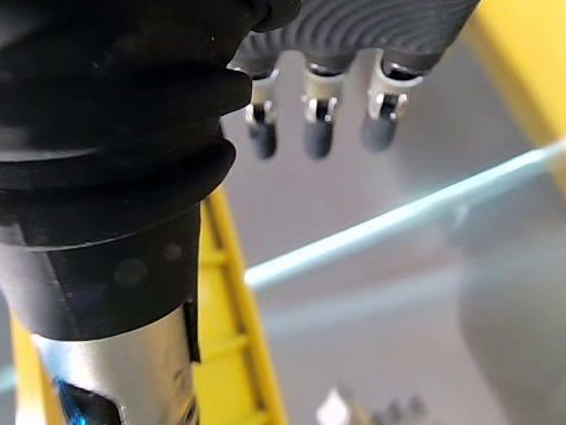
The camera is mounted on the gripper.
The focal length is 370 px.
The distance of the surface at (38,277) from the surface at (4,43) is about 45 mm.
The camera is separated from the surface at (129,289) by 76 mm.
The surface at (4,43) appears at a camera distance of 42 mm.
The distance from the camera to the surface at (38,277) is 70 mm.
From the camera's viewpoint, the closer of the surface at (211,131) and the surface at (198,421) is the surface at (211,131).
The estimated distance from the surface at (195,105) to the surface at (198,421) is 95 mm.
